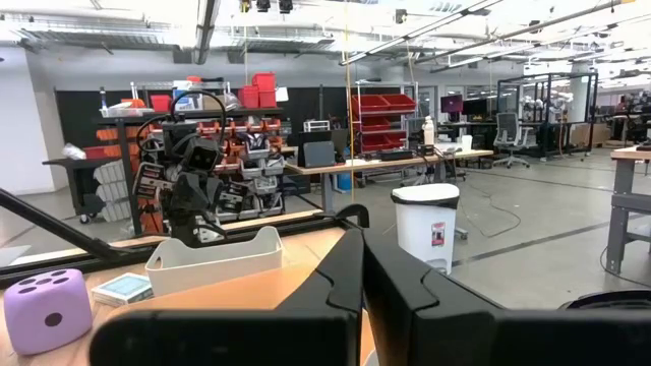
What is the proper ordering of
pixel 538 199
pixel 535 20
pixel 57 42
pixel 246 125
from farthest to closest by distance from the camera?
pixel 535 20, pixel 57 42, pixel 538 199, pixel 246 125

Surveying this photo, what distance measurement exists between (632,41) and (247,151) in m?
6.269

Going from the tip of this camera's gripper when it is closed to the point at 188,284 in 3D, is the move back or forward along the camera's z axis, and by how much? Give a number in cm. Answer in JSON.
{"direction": "forward", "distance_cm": 34.1}

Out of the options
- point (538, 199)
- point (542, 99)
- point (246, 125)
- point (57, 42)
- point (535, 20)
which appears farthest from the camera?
point (542, 99)

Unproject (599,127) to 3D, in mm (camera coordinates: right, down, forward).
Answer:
(4573, -960, 5443)

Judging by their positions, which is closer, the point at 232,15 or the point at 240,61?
the point at 232,15

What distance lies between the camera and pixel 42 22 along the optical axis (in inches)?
152.08

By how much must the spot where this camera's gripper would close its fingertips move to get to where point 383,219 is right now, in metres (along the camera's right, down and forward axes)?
(0.601, 0.349, 3.415)

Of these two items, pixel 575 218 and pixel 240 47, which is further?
pixel 240 47

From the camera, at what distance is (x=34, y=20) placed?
384.4 centimetres

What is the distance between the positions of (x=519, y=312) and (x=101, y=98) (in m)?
4.735

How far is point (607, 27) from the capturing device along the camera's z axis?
4.990 metres

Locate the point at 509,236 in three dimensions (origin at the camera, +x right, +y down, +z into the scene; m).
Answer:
(1.616, 0.458, 2.894)

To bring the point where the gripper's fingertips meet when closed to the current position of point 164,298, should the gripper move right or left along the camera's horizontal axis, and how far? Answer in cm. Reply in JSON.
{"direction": "left", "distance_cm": 21.0}

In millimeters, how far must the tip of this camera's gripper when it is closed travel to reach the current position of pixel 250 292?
348

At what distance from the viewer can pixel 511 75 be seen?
571.9 centimetres

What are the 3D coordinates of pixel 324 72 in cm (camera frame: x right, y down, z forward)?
(-3.2, -183.1, 535.3)

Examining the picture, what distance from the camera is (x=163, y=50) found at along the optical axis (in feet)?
15.433

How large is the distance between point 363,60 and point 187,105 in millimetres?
3943

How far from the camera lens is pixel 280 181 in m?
2.451

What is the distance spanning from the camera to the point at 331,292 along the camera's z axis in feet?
0.207

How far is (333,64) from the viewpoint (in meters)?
5.371

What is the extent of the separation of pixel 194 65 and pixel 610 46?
21.300 feet

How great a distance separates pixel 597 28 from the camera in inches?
197.10

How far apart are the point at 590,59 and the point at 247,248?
6.822m

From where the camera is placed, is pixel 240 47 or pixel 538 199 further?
pixel 240 47

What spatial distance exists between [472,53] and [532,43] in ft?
3.023
